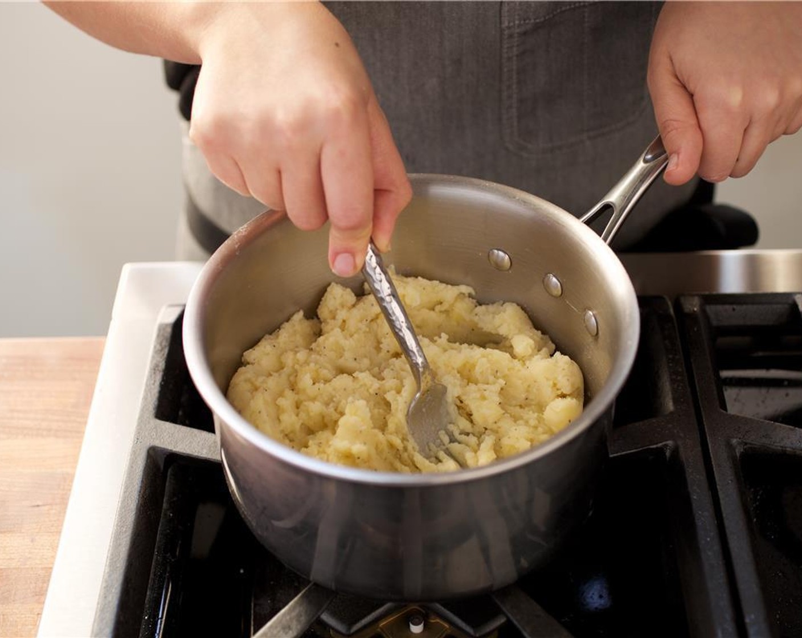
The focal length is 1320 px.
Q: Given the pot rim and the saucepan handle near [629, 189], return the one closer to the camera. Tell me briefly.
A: The pot rim, it seems.
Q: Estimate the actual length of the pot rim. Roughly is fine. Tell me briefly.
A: Approximately 0.19 metres.
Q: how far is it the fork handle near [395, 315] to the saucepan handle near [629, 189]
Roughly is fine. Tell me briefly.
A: Roughly 0.13 metres in a straight line.
